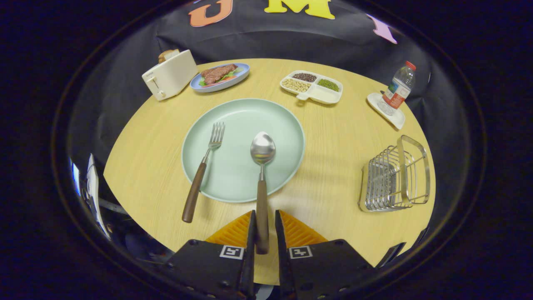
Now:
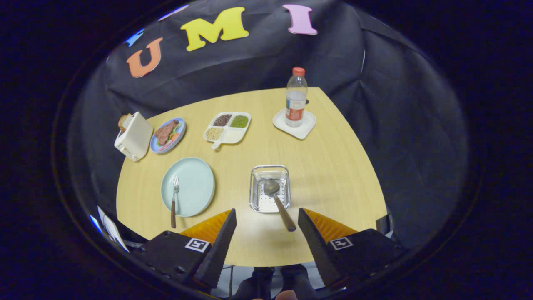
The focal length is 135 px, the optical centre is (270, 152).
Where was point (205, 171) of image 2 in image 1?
[283, 123]
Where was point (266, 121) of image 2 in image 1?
[358, 97]
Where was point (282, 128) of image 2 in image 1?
[379, 110]
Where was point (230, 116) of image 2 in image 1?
[315, 76]
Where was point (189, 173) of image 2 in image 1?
[247, 122]
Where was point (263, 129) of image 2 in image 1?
[358, 103]
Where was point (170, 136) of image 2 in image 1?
[224, 77]
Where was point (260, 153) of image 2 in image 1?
[359, 127]
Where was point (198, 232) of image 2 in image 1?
on the gripper
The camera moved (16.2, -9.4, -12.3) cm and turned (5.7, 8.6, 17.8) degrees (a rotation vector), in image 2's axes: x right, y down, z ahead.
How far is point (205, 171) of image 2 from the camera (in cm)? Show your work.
Same point in image 1: (283, 123)
Lens distortion: too large to triangulate
Depth by eye ≈ 36.0 cm
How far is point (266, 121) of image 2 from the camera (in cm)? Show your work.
Same point in image 1: (358, 97)
Lens distortion: too large to triangulate
Depth by eye ≈ 48.4 cm
